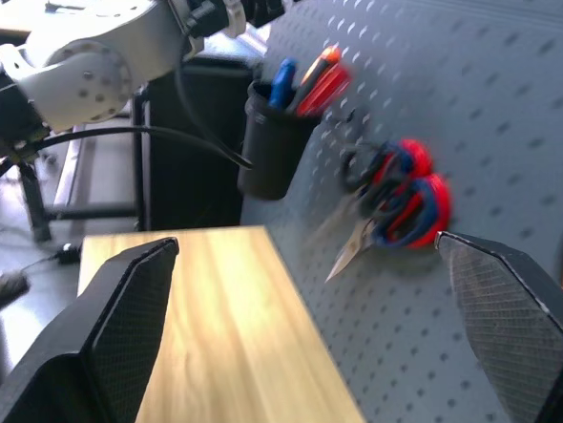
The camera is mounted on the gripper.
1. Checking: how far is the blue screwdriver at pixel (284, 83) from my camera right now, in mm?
369 mm
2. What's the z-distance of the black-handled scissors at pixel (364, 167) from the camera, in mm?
339 mm
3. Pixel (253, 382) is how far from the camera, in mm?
415 mm
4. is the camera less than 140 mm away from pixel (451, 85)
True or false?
false
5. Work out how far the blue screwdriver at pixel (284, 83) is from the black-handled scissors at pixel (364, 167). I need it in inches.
4.5 in
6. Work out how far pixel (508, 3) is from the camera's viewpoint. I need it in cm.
22.8 cm
